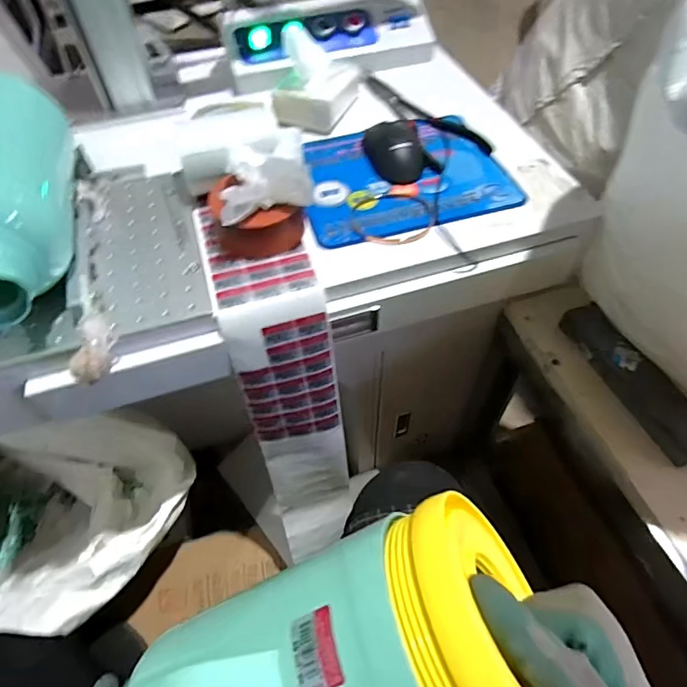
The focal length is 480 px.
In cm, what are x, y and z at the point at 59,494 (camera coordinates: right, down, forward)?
(-59.6, 31.7, 100.4)

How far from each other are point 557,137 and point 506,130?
254mm

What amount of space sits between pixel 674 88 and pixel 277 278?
362mm

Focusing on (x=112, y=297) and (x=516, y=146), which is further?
(x=516, y=146)

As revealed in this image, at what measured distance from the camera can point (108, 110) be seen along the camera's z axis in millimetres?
682

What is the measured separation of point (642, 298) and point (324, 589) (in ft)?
1.353

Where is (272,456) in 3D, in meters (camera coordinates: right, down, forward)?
(-0.094, 0.151, 0.639)

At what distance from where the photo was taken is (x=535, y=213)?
541 millimetres

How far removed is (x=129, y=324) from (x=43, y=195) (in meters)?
0.139

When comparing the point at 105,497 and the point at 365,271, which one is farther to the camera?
the point at 105,497

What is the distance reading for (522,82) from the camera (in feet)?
2.977

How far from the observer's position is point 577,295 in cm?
61.4

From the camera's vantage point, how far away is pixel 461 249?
51.8cm

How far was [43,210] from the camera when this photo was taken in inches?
17.20

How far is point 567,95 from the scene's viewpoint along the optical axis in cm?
82.8

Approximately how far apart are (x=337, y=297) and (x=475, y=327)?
9.82 inches

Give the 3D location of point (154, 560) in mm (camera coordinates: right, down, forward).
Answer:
(-339, 388, 855)

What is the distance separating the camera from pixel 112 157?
0.590 meters

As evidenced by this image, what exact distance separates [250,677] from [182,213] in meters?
0.471

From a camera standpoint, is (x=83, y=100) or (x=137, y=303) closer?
(x=137, y=303)

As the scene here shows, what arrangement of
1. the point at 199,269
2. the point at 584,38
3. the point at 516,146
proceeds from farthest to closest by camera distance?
1. the point at 584,38
2. the point at 516,146
3. the point at 199,269

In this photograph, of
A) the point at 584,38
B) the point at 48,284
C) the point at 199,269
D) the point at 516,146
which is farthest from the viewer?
the point at 584,38

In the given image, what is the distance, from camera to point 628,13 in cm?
73.2
